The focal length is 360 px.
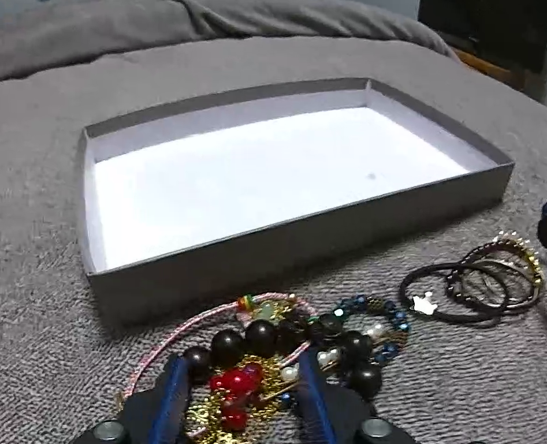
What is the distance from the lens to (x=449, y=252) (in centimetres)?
19.5

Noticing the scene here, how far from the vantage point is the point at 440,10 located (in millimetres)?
1381

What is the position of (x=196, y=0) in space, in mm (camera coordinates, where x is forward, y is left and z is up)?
(665, 154, 496)

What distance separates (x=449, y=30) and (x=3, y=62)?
173.7cm

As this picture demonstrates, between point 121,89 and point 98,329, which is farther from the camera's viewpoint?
point 121,89

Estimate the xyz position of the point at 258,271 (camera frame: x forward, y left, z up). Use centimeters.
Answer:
(16.2, 0.7, -2.3)

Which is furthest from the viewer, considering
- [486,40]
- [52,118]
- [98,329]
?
[486,40]

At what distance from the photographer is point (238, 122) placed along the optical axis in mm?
319

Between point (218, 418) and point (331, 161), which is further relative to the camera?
point (331, 161)

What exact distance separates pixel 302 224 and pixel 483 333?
105 millimetres

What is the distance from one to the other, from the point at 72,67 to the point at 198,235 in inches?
23.06

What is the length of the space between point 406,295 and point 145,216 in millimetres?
161

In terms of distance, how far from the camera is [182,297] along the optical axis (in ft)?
0.49

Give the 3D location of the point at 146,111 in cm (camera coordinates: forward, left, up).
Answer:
(27.7, 10.4, 9.6)

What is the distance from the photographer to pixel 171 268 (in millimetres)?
138

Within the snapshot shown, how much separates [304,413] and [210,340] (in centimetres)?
6.1

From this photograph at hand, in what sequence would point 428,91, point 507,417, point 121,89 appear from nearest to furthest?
point 507,417 → point 121,89 → point 428,91

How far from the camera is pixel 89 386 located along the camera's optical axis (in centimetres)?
12.1

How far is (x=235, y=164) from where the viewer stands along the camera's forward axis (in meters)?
0.27

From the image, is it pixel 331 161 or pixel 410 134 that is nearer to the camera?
pixel 331 161

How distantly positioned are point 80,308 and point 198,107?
0.20 metres

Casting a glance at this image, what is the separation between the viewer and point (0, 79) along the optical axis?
20.84 inches

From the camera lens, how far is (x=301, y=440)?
0.11 metres
